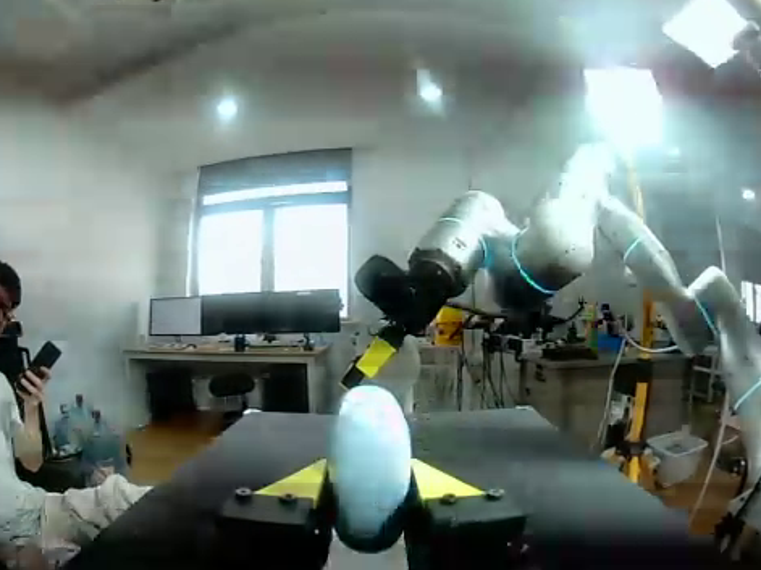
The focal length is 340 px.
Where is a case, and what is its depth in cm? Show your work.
Position in the image: (369, 467)
Edge pixels: (328, 468), (411, 468)
Size in pixels = 411 - 328 = 83 px
Actual size: about 2.5 cm
Distance = focal length * actual size / size in pixels = 340 * 2.5 / 83 = 10.2 cm
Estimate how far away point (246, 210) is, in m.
2.919
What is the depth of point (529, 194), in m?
2.626
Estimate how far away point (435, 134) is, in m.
2.661
